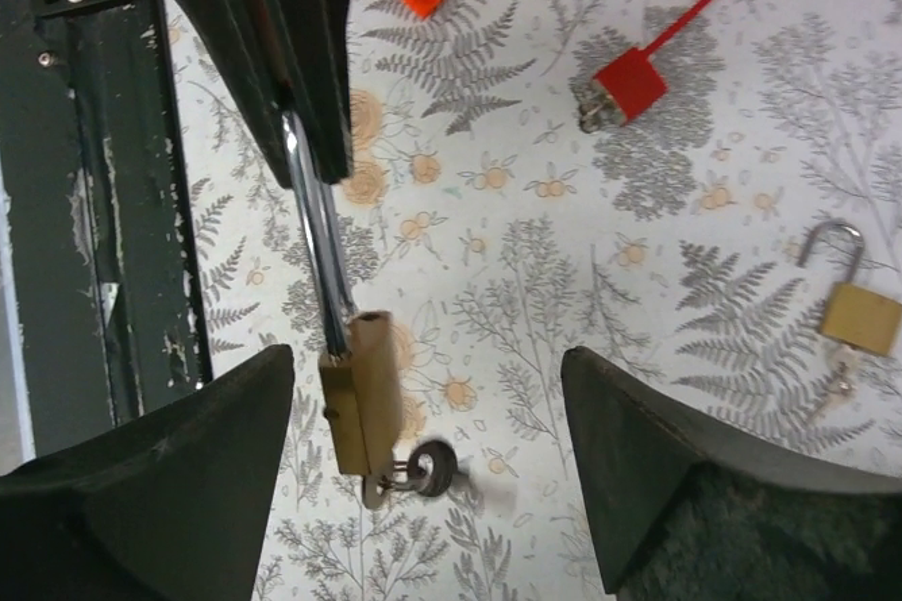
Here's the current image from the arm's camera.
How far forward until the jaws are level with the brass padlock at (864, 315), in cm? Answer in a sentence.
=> The fingertips would draw level with the brass padlock at (864, 315) after a forward move of 11.1 centimeters.
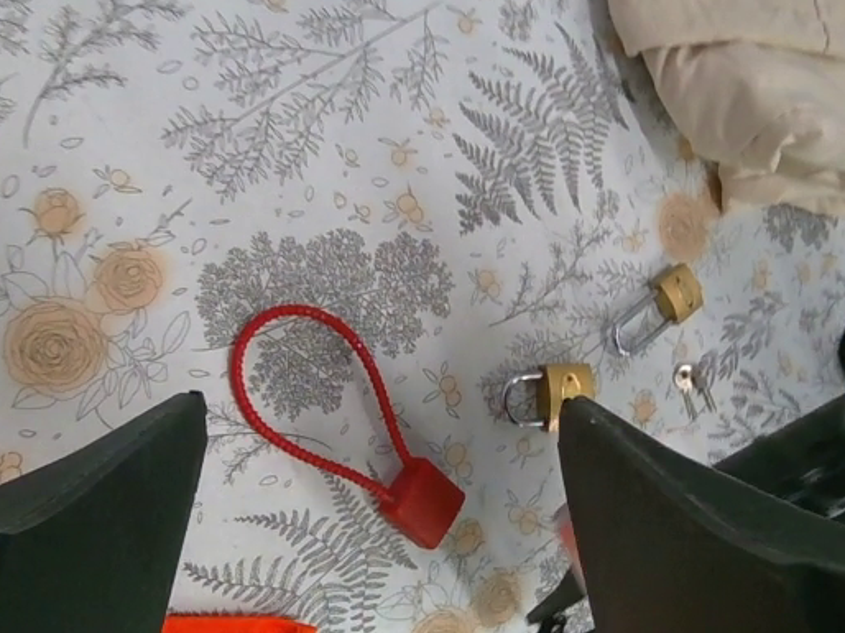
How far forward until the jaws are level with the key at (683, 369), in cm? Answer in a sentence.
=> The fingertips would draw level with the key at (683, 369) after a forward move of 17.8 centimeters.
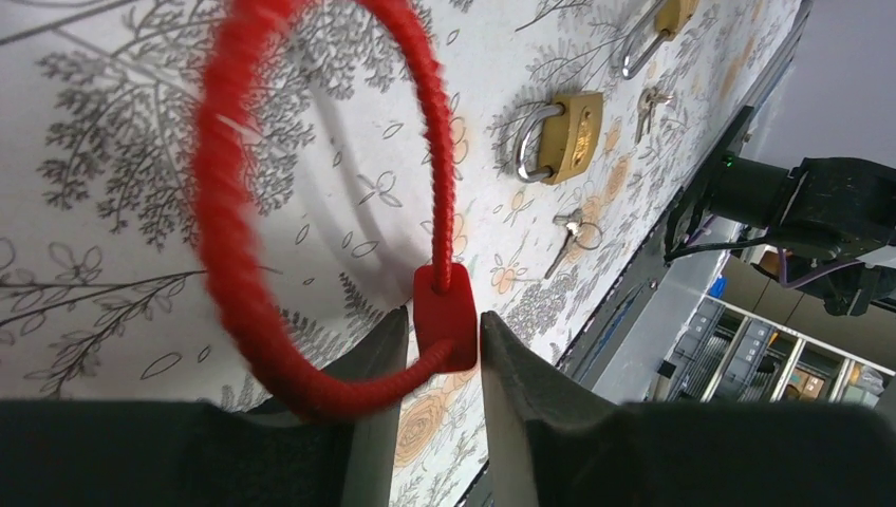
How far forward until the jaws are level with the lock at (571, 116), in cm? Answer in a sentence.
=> The fingertips would draw level with the lock at (571, 116) after a forward move of 7.7 centimeters.
